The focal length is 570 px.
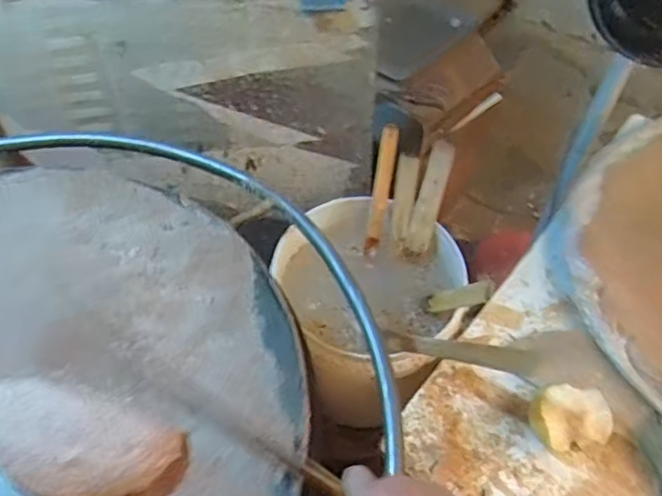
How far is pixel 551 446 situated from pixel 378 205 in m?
0.42

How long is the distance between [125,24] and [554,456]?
825mm

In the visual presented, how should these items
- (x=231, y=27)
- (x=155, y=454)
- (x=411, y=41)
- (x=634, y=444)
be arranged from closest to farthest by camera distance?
(x=155, y=454)
(x=634, y=444)
(x=231, y=27)
(x=411, y=41)

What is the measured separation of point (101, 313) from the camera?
587mm

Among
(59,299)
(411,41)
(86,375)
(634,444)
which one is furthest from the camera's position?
(411,41)

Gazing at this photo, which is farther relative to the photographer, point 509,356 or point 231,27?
point 231,27

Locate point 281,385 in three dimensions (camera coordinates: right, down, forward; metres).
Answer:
(-0.047, 0.130, 0.543)

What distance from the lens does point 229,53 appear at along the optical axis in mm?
877

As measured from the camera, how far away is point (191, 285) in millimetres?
612

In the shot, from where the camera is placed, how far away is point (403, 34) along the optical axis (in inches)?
58.17

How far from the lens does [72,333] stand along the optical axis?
0.57 meters

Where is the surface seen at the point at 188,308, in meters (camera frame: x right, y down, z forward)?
(-0.147, 0.062, 0.595)

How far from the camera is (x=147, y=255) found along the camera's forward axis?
2.095ft

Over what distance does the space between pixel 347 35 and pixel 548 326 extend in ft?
1.71

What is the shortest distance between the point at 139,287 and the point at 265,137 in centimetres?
46.5

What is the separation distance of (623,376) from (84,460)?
62.5 centimetres

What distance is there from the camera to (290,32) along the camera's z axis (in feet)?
2.86

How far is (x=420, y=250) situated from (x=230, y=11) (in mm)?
453

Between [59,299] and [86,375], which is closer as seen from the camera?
[86,375]

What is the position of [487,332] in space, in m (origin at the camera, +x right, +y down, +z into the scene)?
(0.220, 0.118, 0.801)

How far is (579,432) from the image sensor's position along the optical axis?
0.66 metres

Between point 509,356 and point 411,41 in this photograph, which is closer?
point 509,356

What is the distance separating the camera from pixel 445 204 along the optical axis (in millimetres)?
1803
